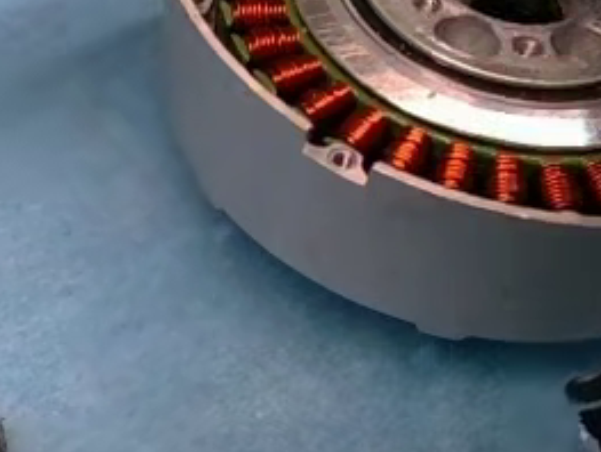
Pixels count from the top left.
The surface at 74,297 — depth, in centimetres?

11.2 centimetres

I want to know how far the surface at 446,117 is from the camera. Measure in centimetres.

10.9 centimetres

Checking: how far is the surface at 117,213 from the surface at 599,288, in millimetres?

62 millimetres

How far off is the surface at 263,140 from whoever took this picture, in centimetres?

10.1 centimetres

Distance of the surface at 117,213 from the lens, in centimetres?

12.2 centimetres

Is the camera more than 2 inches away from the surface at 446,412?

yes

